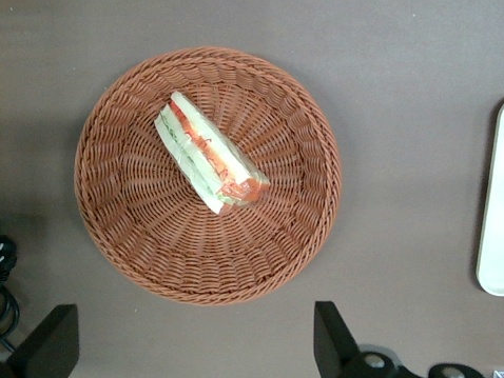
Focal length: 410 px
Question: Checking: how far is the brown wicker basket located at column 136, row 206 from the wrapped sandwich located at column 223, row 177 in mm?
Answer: About 171 mm.

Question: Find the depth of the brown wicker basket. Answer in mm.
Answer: It's 495 mm away.

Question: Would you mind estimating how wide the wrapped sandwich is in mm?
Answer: Just about 54 mm.

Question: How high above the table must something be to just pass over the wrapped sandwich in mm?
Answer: Its top is 134 mm up.

